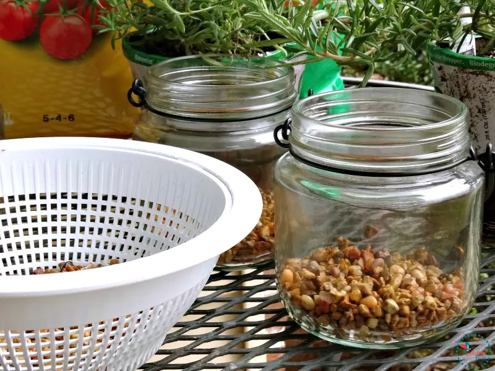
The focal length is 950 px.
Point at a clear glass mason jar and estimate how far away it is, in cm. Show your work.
Position in the image: (378, 217)
Edges: (375, 347), (380, 89)
Size in the image = sqrt((380 - 375)^2 + (347 - 89)^2) = 258 px
Physical size: about 12.8 cm
Distance = focal length * physical size / size in the image = 950 * 12.8 / 258 = 47.1 cm
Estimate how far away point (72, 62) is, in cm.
66.1
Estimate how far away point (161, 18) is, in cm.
58.5
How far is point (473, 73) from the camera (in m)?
0.522
